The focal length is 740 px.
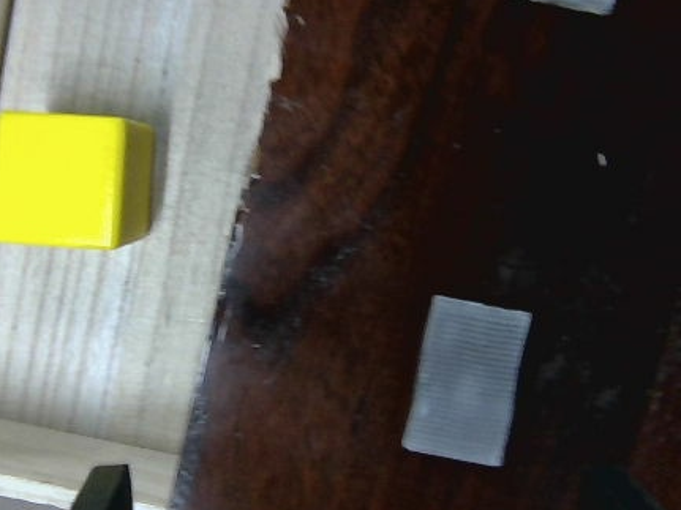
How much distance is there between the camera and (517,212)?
0.759ft

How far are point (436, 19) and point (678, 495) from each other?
0.171m

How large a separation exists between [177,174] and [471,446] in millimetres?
153

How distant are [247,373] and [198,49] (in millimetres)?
137

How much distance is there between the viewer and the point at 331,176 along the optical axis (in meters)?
0.218

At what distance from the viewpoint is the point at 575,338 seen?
0.239 meters

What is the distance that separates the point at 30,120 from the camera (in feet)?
0.805

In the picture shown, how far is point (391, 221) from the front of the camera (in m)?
0.223

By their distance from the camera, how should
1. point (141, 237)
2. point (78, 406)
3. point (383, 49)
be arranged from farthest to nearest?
point (78, 406), point (141, 237), point (383, 49)

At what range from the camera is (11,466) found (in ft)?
0.899

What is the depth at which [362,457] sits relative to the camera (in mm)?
237

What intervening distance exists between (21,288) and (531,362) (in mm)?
203

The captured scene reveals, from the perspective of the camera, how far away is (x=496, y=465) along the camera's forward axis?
242 mm

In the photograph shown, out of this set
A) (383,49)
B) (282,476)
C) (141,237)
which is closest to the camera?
(383,49)

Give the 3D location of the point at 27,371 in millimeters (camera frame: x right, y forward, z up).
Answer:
(-132, 304, -49)

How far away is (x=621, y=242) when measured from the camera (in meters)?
0.236

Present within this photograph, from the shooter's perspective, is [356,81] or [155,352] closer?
[356,81]

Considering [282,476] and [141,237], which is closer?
[282,476]

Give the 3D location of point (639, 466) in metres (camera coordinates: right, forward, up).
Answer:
(0.096, 0.247, -0.069)

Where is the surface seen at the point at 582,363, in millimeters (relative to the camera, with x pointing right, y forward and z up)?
(76, 240, -35)

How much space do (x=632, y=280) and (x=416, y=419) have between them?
8.1 centimetres
